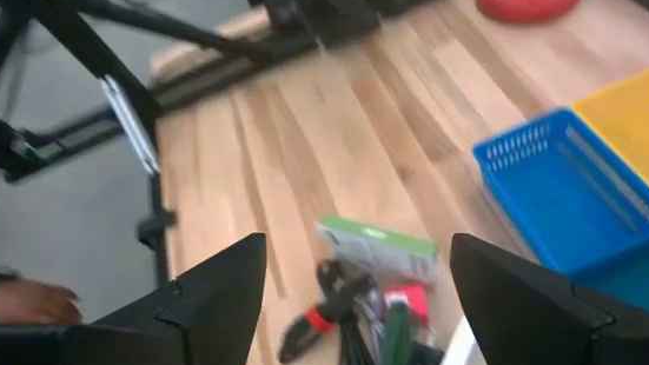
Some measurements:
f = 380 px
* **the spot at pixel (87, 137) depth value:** 66.6 cm
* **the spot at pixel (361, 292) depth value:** 36.7 cm
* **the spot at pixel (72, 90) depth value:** 70.2 cm
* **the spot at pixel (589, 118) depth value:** 42.4 cm
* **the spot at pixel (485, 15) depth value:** 58.5 cm
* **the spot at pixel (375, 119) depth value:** 53.7 cm
